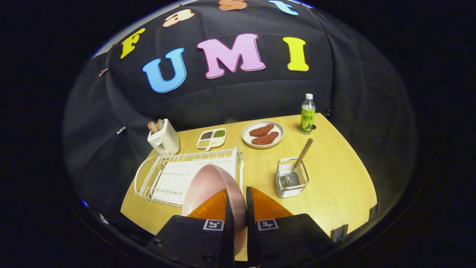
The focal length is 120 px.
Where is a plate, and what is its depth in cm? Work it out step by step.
Position in the image: (253, 125)
Edges: (241, 134), (283, 134)
Size in pixels = 283 − 241 = 42 px
Physical size ≈ 19.9 cm
Depth = focal length × physical size ÷ size in pixels = 120 × 19.9 ÷ 42 = 56.9 cm
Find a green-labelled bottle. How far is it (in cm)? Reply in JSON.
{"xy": [308, 108], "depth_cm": 43.5}
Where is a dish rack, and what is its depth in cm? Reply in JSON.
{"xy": [174, 169], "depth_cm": 49.2}
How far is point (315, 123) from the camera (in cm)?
58.0
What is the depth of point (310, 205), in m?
0.26
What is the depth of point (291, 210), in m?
0.27
